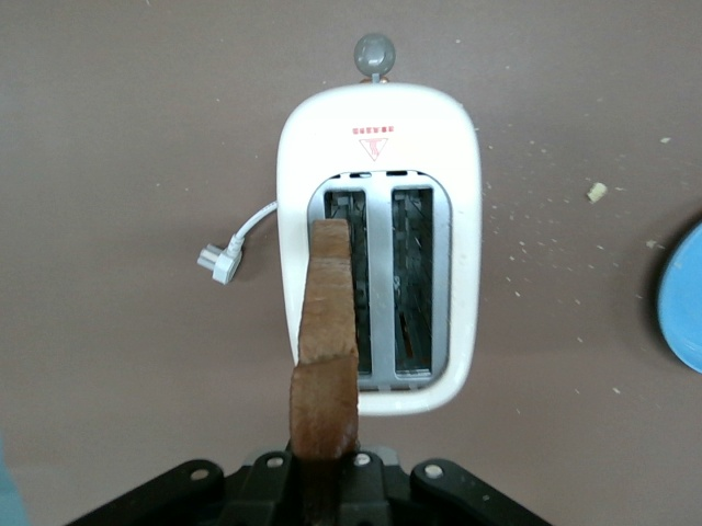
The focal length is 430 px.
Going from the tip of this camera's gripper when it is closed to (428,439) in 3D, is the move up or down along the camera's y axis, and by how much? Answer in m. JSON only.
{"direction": "down", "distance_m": 0.139}

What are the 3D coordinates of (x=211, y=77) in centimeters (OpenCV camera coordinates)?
(-13.2, -17.6, 39.0)

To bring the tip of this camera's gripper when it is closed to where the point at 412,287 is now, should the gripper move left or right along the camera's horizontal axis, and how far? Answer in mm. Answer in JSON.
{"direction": "right", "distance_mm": 49}

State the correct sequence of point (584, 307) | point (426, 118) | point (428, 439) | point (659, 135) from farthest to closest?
point (428, 439), point (584, 307), point (659, 135), point (426, 118)

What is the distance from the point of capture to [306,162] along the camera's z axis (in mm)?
252

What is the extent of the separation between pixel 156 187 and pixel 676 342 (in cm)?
55.3

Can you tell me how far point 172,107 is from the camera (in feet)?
1.308

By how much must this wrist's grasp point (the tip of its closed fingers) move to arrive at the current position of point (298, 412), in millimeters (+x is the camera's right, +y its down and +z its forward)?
(-6, -21, -43)

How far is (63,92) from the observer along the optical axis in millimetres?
397

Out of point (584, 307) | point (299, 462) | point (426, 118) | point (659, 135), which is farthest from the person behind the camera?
point (584, 307)

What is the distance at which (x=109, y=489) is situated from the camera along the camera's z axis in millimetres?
523

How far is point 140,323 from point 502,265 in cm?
39.0

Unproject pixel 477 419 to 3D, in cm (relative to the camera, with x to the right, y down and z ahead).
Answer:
(14.1, 17.4, 48.4)

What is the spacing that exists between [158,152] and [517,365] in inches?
17.01

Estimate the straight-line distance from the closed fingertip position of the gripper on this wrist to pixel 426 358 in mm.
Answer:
141

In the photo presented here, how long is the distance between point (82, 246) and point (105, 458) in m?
0.265

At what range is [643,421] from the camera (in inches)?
18.81

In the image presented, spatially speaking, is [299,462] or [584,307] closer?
[299,462]

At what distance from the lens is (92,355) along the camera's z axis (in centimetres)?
47.2

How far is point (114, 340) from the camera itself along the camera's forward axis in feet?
1.531

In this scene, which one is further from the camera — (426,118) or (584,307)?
(584,307)

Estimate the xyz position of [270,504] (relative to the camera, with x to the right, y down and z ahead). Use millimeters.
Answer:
(-18, 52, 92)

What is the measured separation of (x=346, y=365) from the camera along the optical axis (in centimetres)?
13.0

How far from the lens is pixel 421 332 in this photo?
0.289 metres

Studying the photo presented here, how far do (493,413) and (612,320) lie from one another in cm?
16.3

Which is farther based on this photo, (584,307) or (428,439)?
(428,439)

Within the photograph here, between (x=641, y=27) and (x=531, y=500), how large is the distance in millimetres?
516
